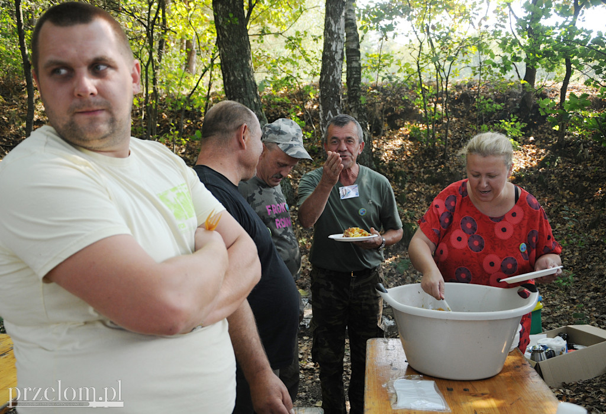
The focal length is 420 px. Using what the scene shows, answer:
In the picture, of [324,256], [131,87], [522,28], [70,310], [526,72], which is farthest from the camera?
[526,72]

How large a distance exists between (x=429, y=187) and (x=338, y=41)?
3.39 metres

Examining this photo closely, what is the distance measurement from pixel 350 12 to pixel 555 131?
5.11 meters

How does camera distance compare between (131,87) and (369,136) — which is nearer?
(131,87)

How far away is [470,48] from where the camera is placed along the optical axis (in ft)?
25.8

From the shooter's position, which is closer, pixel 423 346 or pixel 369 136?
pixel 423 346

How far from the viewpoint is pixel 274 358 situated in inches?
82.4

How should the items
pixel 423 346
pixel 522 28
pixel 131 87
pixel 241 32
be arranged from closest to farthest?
pixel 131 87
pixel 423 346
pixel 241 32
pixel 522 28

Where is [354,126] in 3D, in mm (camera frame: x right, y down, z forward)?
(412, -641, 3361)

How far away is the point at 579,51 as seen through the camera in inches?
213

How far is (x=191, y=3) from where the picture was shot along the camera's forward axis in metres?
8.78

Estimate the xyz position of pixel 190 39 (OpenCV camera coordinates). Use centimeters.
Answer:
(-223, -331, 835)

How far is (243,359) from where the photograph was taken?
5.42 feet

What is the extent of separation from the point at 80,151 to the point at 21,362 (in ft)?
1.76

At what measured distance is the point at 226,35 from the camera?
5254 mm

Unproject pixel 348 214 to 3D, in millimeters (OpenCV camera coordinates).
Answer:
(362, 62, 3377)

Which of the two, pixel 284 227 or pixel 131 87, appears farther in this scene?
pixel 284 227

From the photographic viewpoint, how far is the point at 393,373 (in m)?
1.85

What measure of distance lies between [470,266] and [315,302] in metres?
1.38

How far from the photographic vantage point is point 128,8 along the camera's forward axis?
726 cm

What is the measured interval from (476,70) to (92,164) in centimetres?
939

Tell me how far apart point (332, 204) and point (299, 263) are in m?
0.68

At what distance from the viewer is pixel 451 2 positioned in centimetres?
843
